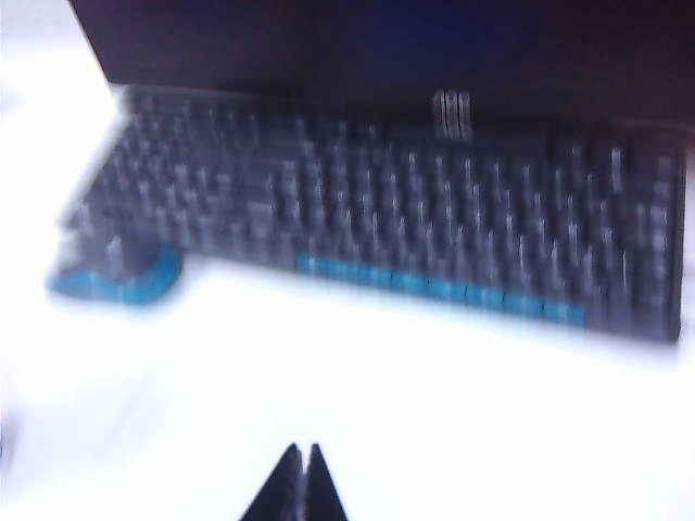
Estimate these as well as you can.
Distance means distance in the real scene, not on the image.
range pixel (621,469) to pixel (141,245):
0.32 meters.
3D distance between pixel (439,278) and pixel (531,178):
0.09 meters.
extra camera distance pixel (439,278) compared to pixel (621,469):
0.07 meters.
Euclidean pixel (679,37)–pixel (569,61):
0.05 meters.
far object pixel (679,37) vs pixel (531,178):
Pixel (531,178).
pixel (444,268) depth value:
0.31 meters.
